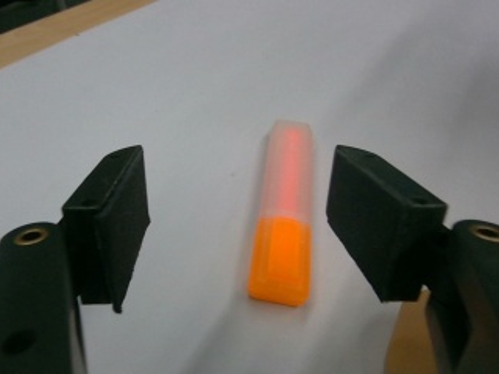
the orange highlighter marker distance from viewpoint (centimeters): 14
